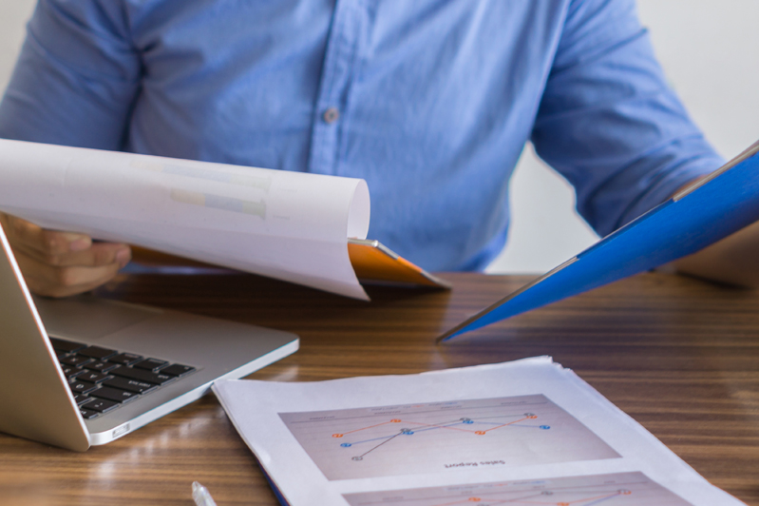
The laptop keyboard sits seventeen inches from the camera.
